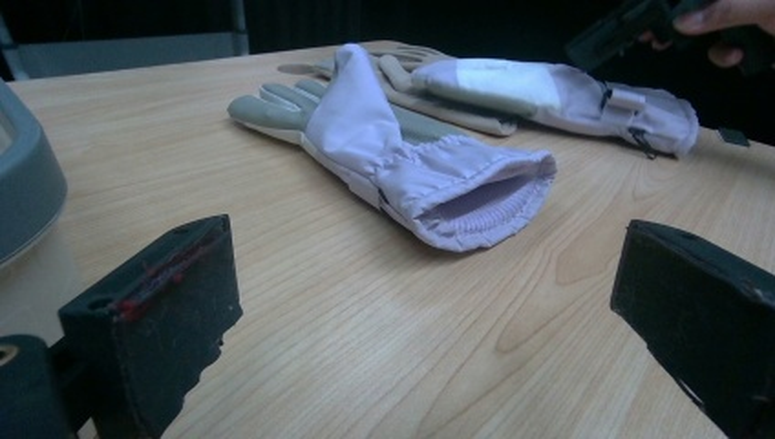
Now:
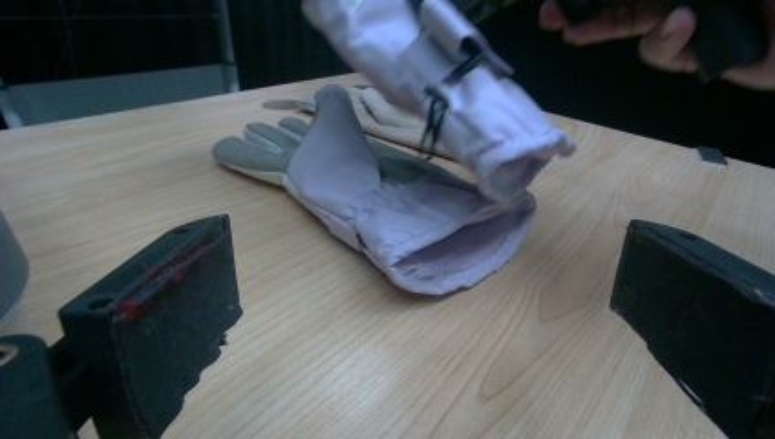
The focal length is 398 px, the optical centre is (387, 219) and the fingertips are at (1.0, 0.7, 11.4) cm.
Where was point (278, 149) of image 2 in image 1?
[296, 108]
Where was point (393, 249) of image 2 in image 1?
[418, 202]
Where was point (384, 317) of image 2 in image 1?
[402, 272]
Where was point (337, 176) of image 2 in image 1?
[357, 134]
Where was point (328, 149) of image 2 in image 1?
[347, 107]
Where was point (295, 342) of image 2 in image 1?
[313, 292]
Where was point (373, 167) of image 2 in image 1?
[394, 126]
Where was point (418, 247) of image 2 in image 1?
[442, 200]
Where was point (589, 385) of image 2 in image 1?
[604, 344]
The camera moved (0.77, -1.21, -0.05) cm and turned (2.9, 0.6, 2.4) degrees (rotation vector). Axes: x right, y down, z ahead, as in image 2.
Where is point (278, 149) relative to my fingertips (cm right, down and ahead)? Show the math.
Same point in image 1: (296, 108)
Lens distortion: small
With the camera's turn undone = (296, 108) rotated by (-2.9, -0.6, -2.4) degrees = (289, 133)
Disparity in y = 133 - 149 = -16 px
Pixels from centre = 133 - 219 = -86 px
Depth = (focal length · move down - pixels from centre · move ahead) / disparity = (398 · (-1.21) - (-86) · (-0.05)) / (-16) = (-481.58 - 4.3) / (-16) = -485.88 / (-16) = 30.4 cm
Right of the camera = (x - centre x) · depth / focal length = (278 - 387) · 30.4 / 398 = -8.3 cm
Down from the camera = (y - centre y) · depth / focal length = (149 - 219) · 30.4 / 398 = -5.3 cm
From the fingertips = (right, down, depth) - fingertips = (-8.3, -5.3, 30.4) - (1.0, 0.7, 11.4) = (-9.3, -6.0, 19.0) cm
Is that point where the fingertips would close? no
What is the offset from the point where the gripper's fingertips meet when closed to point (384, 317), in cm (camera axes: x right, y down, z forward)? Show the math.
Same point in image 1: (402, 272)
Lens distortion: small
With the camera's turn undone = (402, 272) rotated by (-2.9, -0.6, -2.4) degrees = (401, 292)
Disparity in y = 292 - 317 = -25 px
Pixels from centre = 292 - 219 = 73 px
Depth = (focal length · move down - pixels from centre · move ahead) / disparity = (398 · (-1.21) - 73 · (-0.05)) / (-25) = (-481.58 - (-3.65)) / (-25) = -477.93 / (-25) = 19.1 cm
Right of the camera = (x - centre x) · depth / focal length = (384 - 387) · 19.1 / 398 = -0.1 cm
Down from the camera = (y - centre y) · depth / focal length = (317 - 219) · 19.1 / 398 = 4.7 cm
From the fingertips = (right, down, depth) - fingertips = (-0.1, 4.7, 19.1) - (1.0, 0.7, 11.4) = (-1.1, 4.0, 7.7) cm
Is that point where the fingertips would close? no
